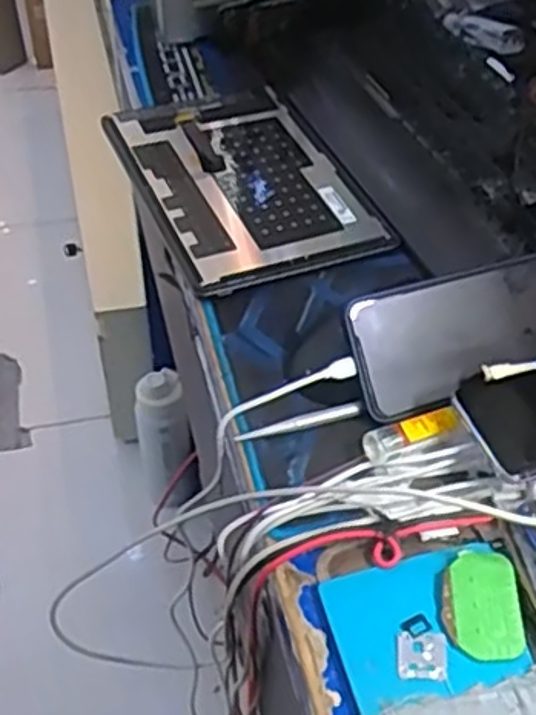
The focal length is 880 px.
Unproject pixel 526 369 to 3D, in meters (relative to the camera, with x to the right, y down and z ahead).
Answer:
(0.161, 0.008, 0.538)

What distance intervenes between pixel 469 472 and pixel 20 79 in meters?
2.432

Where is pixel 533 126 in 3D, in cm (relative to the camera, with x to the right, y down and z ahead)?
(22.7, -19.6, 74.3)

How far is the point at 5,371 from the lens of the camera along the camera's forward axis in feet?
5.637

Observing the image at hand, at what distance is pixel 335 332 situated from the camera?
22.44 inches

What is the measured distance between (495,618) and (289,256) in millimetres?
329

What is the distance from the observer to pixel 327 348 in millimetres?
564

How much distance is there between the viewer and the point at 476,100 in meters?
0.782

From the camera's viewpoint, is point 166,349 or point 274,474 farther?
point 166,349

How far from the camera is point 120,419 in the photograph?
1537mm

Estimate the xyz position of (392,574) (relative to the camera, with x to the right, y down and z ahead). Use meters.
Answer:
(0.068, 0.118, 0.471)

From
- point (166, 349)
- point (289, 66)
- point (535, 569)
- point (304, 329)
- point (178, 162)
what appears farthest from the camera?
point (166, 349)

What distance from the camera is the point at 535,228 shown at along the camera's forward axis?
0.626 m

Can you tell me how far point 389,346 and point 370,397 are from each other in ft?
0.114

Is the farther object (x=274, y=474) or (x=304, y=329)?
(x=304, y=329)

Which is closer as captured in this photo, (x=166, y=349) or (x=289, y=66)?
(x=289, y=66)

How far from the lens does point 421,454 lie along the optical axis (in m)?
0.515

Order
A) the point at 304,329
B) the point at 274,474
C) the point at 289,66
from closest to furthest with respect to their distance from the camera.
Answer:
the point at 274,474 < the point at 304,329 < the point at 289,66

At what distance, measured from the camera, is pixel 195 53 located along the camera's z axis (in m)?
0.894

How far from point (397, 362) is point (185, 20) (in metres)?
0.521

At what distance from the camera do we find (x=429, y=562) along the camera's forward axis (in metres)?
0.473

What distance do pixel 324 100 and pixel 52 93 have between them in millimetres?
1735

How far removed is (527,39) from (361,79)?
202mm
